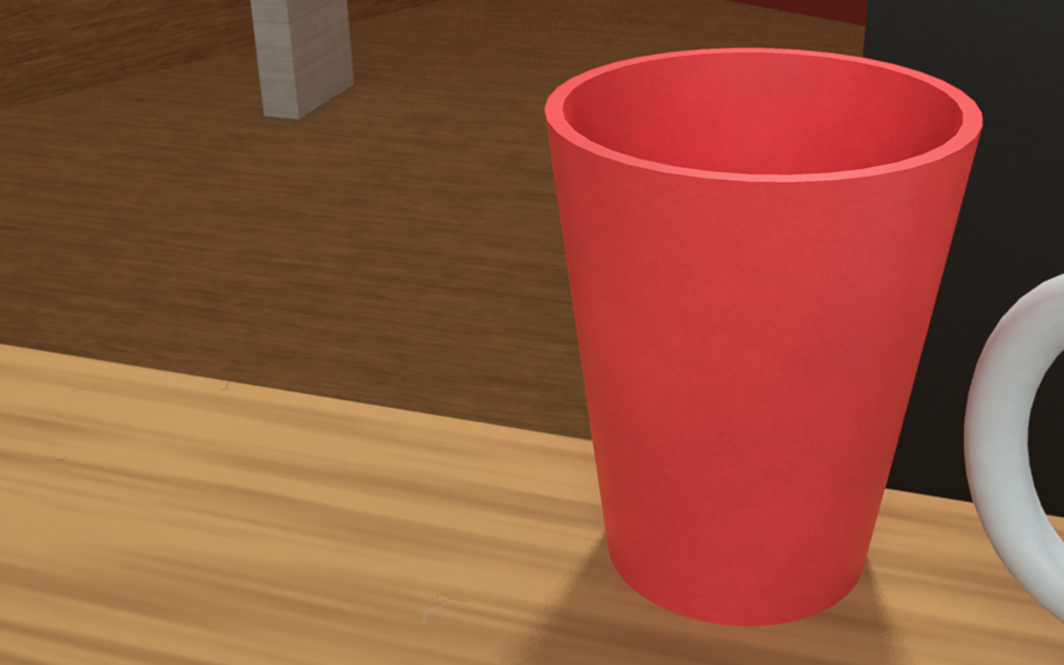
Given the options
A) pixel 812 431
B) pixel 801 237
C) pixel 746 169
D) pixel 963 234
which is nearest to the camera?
pixel 801 237

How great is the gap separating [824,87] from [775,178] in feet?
0.219

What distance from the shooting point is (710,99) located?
264mm

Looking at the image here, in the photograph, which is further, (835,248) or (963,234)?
(963,234)

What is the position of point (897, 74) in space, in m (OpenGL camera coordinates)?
(0.067, 0.047, -0.248)

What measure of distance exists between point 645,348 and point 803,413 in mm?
28

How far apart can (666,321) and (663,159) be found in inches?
2.25

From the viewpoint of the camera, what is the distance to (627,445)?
0.240 meters

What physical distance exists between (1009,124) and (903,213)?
1.260m

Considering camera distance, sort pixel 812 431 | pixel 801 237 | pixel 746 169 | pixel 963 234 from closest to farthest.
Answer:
pixel 801 237, pixel 812 431, pixel 746 169, pixel 963 234

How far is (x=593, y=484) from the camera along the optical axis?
0.965ft

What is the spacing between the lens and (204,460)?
0.307 metres

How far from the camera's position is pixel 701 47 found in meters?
3.704

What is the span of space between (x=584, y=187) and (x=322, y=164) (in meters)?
2.782

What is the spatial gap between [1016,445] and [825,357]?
33 mm

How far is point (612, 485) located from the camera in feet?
0.827

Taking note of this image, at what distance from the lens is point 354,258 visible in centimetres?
248.3

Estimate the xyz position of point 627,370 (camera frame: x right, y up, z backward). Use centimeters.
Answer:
(1.6, -0.6, -23.1)

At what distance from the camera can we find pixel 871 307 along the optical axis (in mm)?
215

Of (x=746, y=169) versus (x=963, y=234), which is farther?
(x=963, y=234)

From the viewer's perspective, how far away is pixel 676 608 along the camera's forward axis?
0.254 metres

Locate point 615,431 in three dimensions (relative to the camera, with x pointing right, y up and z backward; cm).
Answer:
(1.5, -1.8, -24.2)
